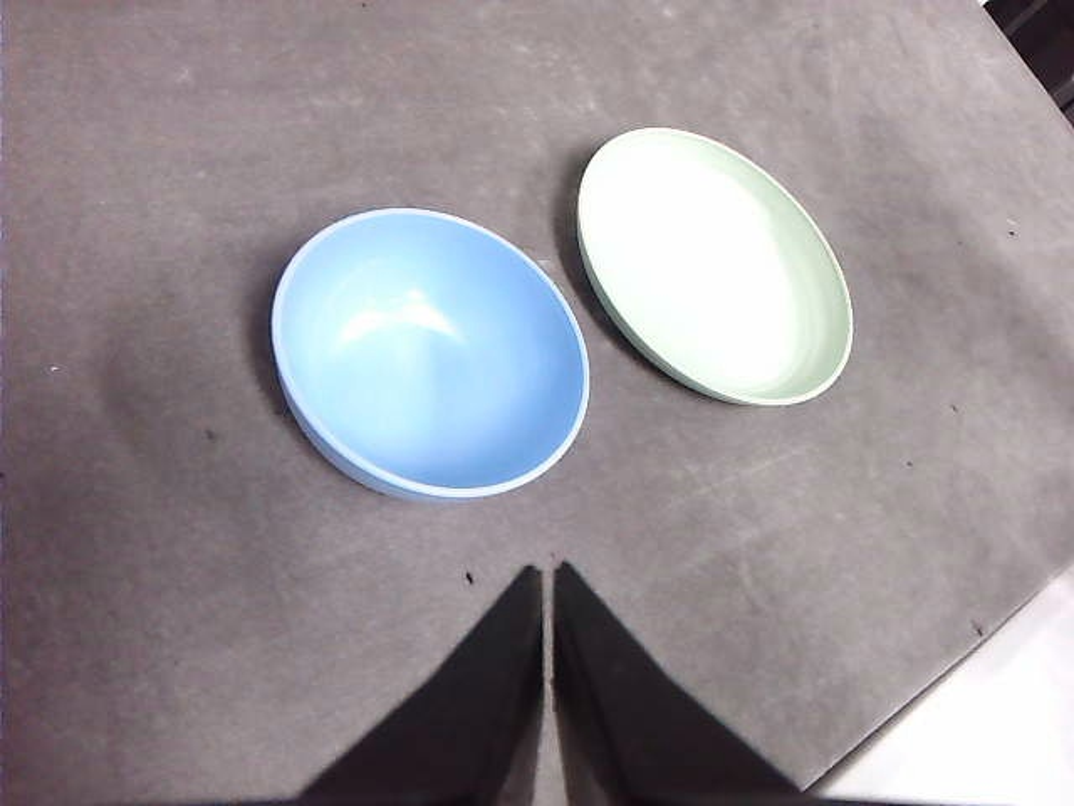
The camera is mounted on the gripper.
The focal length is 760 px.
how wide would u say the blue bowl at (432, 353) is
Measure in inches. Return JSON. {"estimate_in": 5.5}
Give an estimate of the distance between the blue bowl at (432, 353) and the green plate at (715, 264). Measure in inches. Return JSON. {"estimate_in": 8.8}
